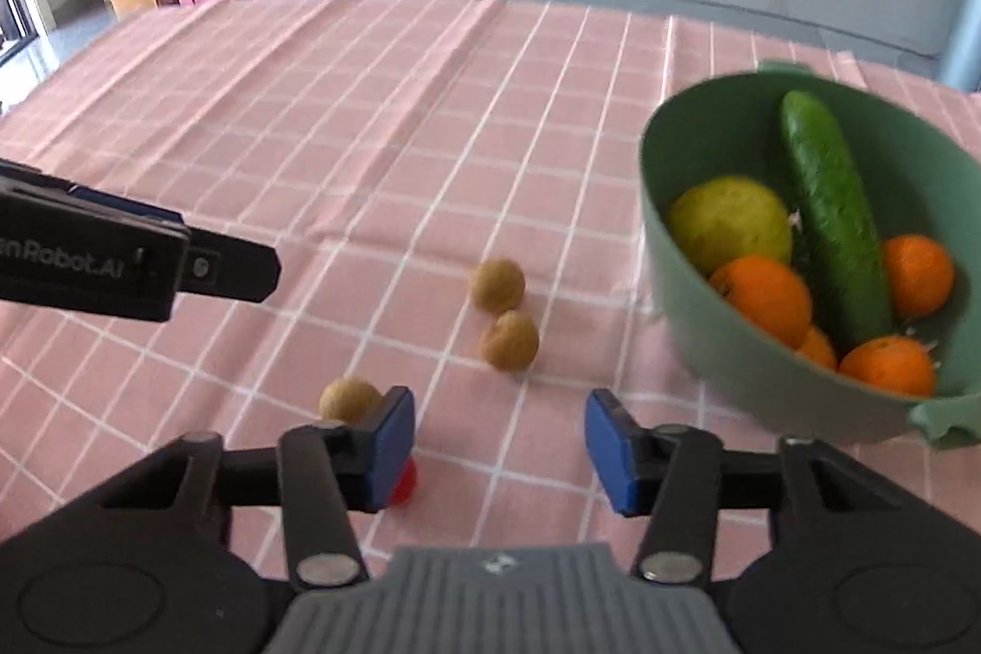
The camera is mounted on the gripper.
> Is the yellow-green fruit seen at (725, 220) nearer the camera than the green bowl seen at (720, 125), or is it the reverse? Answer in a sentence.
In the comparison between the yellow-green fruit seen at (725, 220) and the green bowl seen at (720, 125), the closer to the camera is the yellow-green fruit.
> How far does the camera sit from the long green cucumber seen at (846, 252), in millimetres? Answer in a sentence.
From where the picture was taken, the long green cucumber seen at (846, 252) is about 231 mm away.
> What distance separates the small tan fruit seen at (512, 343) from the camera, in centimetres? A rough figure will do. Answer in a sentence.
Relative to the camera, the small tan fruit seen at (512, 343) sits at a depth of 24 cm.
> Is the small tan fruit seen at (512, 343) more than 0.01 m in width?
Yes
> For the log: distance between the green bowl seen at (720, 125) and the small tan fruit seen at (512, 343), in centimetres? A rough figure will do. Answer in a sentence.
The actual distance between the green bowl seen at (720, 125) and the small tan fruit seen at (512, 343) is close to 15 cm.
